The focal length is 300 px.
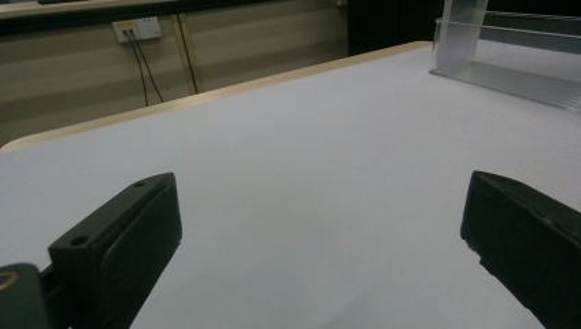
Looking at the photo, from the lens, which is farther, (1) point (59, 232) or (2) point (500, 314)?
(1) point (59, 232)

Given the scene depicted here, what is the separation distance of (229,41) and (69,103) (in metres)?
0.742

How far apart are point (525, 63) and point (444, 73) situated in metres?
0.098

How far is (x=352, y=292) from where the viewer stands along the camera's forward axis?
0.547 ft

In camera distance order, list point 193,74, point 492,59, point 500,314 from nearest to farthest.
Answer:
1. point 500,314
2. point 492,59
3. point 193,74

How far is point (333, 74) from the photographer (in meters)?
0.463

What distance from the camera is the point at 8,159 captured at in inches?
12.22

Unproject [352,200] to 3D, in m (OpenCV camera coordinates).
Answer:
(0.047, 0.027, 0.227)

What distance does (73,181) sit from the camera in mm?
270

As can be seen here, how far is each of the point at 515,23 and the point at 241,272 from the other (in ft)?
1.536

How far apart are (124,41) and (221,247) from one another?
1.299 metres

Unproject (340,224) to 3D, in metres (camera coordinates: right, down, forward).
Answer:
(0.035, 0.042, 0.209)

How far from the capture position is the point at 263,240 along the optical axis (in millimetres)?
201

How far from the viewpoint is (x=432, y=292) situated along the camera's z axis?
163 millimetres

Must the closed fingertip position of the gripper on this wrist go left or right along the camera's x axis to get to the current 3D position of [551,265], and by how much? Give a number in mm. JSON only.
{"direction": "right", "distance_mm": 48}

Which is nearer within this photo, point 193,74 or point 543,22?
point 543,22

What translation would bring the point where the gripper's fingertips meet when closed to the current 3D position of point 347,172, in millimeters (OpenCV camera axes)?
(39, -1, 144)

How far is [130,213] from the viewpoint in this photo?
0.226ft

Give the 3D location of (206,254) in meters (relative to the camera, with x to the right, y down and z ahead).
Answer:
(-0.056, 0.059, 0.195)

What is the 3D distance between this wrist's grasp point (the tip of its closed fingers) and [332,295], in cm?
8.5

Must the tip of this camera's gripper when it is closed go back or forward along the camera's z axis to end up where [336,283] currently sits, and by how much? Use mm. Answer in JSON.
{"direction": "forward", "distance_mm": 58}

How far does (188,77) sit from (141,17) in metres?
0.310

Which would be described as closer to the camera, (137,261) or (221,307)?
(137,261)

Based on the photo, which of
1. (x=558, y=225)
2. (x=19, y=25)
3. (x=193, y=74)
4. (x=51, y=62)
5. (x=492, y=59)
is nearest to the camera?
(x=558, y=225)

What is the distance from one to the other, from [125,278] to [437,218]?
19.9 cm

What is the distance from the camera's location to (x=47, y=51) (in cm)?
108.2

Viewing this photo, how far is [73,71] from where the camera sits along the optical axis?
3.763 feet
